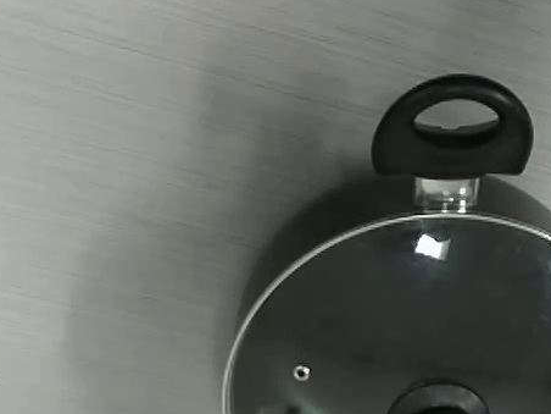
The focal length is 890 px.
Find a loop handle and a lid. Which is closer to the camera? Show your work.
Loop handle: at (410, 154), depth ≈ 46.9 cm
Lid: at (433, 346), depth ≈ 52.0 cm
Compare the depths: 46.9 < 52.0
Closer: loop handle
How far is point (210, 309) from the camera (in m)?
0.626
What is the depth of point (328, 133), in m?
0.565
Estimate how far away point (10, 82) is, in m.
0.540
